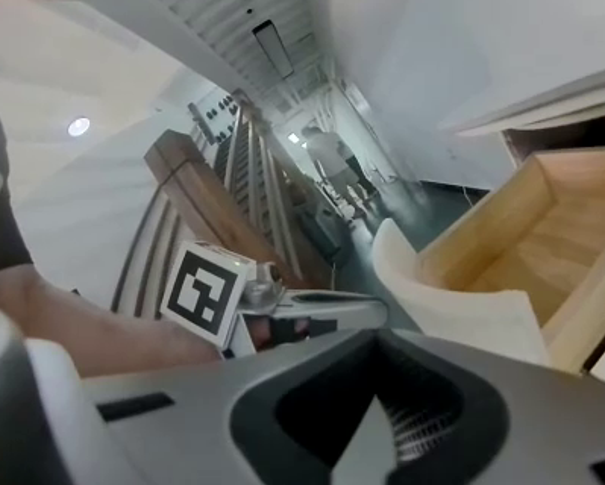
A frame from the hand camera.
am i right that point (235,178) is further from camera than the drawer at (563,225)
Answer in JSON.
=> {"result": true}
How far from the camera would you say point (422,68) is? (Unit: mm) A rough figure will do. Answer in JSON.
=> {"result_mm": 1019}
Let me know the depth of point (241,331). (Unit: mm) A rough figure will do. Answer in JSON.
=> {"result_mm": 179}
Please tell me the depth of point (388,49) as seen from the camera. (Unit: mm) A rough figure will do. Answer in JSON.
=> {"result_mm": 1199}
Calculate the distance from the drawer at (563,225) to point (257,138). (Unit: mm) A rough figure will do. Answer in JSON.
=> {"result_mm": 2539}
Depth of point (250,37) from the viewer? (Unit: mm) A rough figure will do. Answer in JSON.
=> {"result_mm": 2087}
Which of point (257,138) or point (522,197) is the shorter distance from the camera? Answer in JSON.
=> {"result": "point (522,197)"}
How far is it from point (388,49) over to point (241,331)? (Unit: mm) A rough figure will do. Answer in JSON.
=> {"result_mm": 1854}
